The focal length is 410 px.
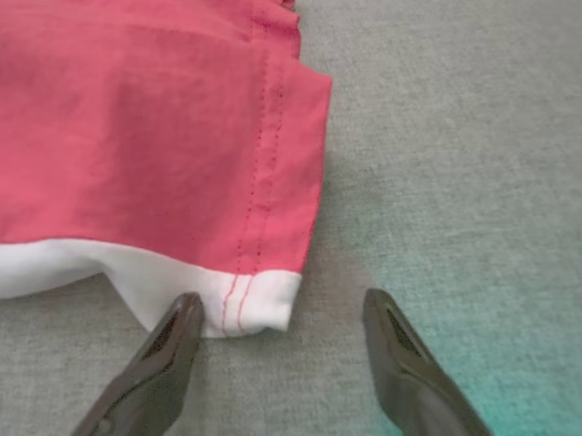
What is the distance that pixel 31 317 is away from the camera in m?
0.106

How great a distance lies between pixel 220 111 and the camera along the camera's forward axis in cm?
11.4

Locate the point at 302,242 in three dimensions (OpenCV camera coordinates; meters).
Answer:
(0.003, 0.006, 0.102)

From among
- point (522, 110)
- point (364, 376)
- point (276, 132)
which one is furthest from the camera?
point (522, 110)

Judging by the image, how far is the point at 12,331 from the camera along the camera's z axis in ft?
0.342

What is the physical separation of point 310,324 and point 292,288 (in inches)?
0.44

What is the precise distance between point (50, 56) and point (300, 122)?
74 mm

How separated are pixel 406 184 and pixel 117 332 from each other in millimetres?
92

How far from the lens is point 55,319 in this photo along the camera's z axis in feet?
0.346

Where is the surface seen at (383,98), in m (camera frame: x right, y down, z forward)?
(0.033, -0.042, 0.153)

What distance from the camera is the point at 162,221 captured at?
0.344ft

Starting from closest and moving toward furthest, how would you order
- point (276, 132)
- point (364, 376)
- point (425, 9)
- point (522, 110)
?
1. point (364, 376)
2. point (276, 132)
3. point (522, 110)
4. point (425, 9)

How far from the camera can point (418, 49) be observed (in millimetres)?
173

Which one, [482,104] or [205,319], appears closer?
[205,319]

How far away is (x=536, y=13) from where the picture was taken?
7.46 inches

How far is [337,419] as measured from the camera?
0.088 m

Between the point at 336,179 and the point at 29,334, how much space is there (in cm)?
9.7

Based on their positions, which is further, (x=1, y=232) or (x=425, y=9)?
(x=425, y=9)

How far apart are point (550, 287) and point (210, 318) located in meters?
0.086

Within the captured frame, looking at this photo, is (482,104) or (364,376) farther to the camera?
(482,104)

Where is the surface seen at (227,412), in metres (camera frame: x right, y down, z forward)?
(-0.015, 0.045, 0.090)

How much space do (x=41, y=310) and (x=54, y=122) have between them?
0.053 metres

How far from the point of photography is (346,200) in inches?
4.84
